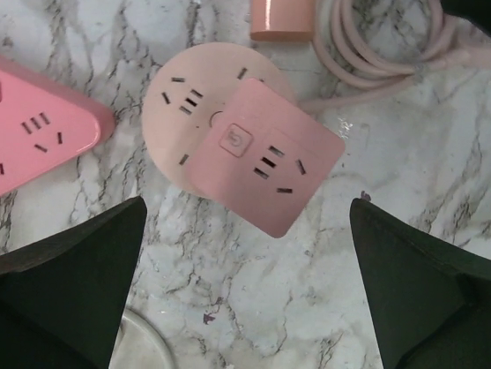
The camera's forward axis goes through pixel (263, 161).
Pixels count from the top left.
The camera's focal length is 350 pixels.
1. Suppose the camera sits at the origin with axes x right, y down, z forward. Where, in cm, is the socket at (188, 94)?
(-4.7, -4.2, 21.8)
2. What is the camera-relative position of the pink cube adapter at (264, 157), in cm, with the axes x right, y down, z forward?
(0.1, -0.2, 16.5)
